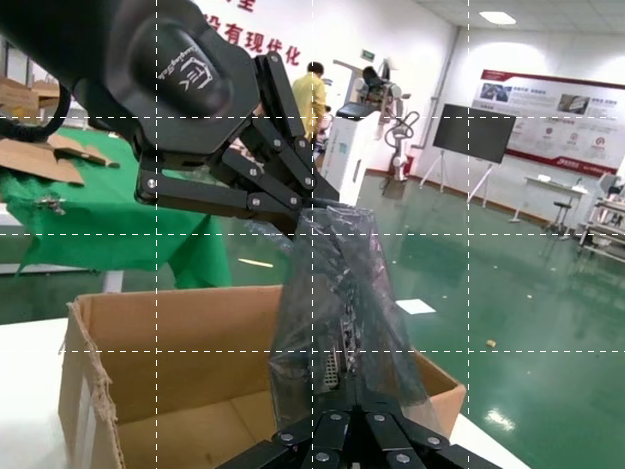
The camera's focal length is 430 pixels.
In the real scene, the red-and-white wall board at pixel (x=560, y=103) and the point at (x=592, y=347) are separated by 4.63 m, point to point.
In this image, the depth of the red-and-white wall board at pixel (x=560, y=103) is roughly 6.19 m.
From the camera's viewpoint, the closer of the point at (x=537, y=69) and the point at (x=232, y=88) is the point at (x=232, y=88).
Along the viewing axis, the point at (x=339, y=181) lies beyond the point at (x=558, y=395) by 0.99 m.
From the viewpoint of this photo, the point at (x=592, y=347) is 2.88 m away.
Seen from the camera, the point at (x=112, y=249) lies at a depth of 1.26 m.
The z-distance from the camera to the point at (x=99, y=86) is 0.19 m.
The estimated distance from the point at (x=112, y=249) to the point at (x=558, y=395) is 2.25 m.
